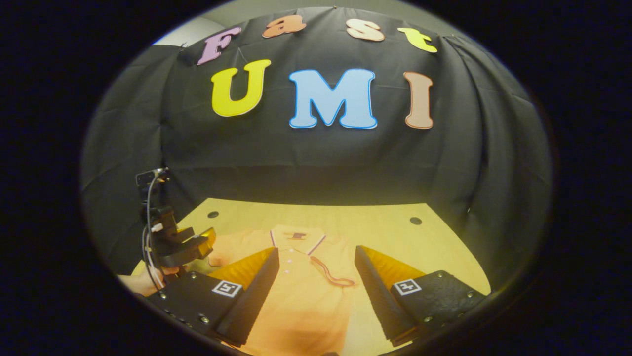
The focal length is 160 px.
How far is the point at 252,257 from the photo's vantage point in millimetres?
117

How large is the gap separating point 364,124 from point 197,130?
2.594 feet

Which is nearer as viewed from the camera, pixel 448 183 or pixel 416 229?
pixel 416 229

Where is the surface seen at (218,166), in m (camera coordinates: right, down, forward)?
(-0.475, -0.085, 0.660)

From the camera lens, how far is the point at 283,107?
0.55m

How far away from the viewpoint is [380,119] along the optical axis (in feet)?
1.77

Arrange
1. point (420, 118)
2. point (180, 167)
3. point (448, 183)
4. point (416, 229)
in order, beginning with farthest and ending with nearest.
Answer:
1. point (180, 167)
2. point (448, 183)
3. point (420, 118)
4. point (416, 229)

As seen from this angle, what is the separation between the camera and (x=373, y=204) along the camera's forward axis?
0.68 metres

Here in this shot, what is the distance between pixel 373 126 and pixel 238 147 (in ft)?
1.89

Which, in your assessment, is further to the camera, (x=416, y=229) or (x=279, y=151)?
(x=279, y=151)

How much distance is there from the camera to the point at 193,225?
450 millimetres

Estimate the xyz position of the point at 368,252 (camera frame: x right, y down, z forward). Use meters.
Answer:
(0.048, 0.073, 0.126)

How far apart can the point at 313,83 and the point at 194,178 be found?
80.8cm

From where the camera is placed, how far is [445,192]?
1.902ft

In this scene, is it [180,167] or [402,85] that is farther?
[180,167]

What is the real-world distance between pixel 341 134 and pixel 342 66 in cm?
34.1

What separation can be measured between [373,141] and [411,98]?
0.29 m

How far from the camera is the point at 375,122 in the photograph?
1.797 feet

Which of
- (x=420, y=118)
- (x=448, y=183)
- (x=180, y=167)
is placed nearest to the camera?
(x=420, y=118)

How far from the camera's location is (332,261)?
14.16 inches

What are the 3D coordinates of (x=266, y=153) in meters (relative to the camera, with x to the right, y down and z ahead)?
(-0.208, -0.137, 0.628)

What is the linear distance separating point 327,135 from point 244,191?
1.556 ft

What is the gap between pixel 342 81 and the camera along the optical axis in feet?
1.61
